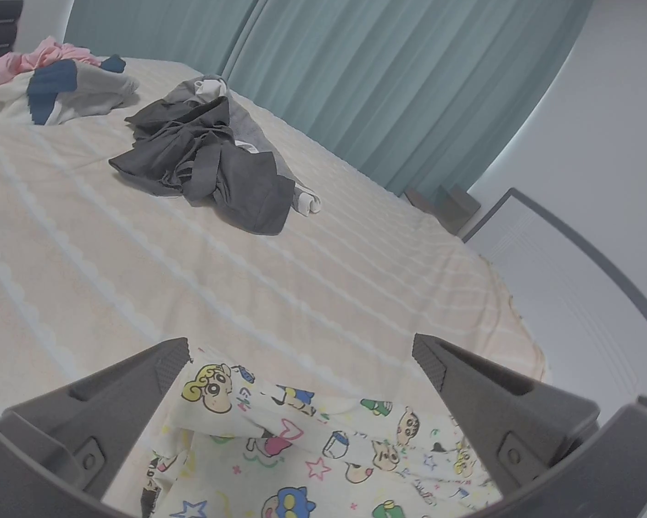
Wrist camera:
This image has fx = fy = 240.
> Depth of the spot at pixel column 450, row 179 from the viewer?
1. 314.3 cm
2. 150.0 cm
2.
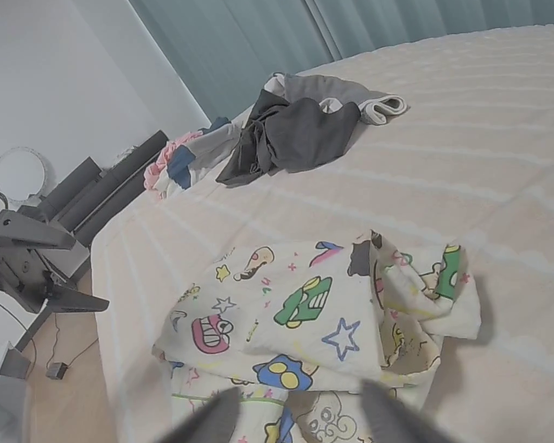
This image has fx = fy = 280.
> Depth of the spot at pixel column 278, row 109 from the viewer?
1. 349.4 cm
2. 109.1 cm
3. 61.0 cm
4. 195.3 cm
3.
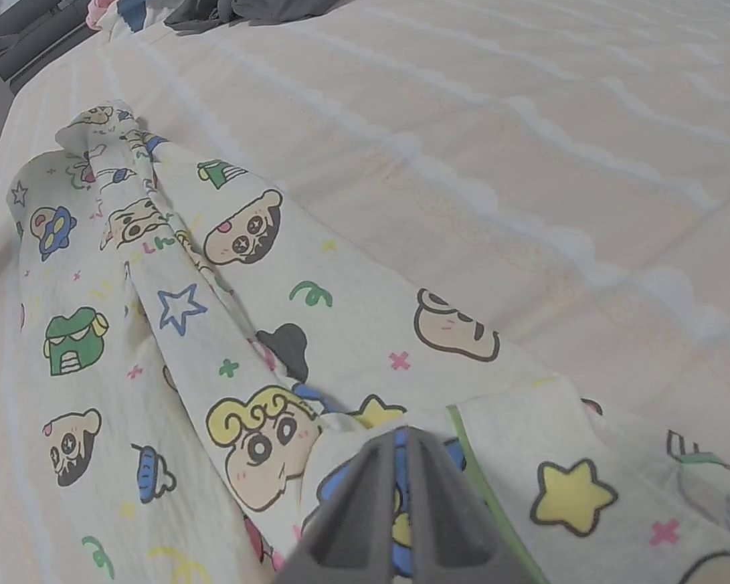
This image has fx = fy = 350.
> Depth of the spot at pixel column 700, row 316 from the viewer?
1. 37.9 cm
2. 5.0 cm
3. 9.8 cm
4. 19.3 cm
3.
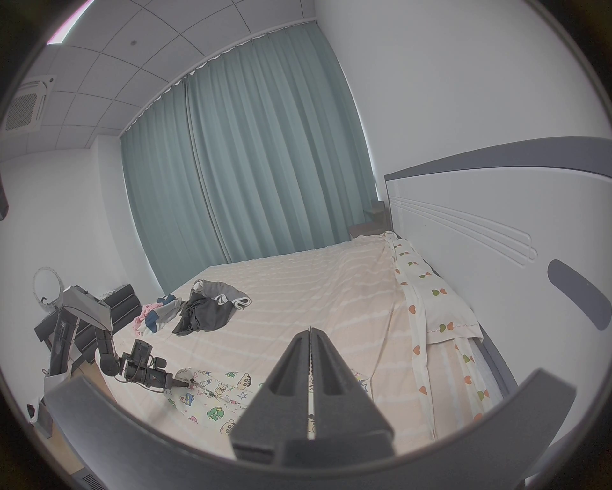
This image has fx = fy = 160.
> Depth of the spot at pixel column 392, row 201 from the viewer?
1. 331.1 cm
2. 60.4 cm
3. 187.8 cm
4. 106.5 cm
4.
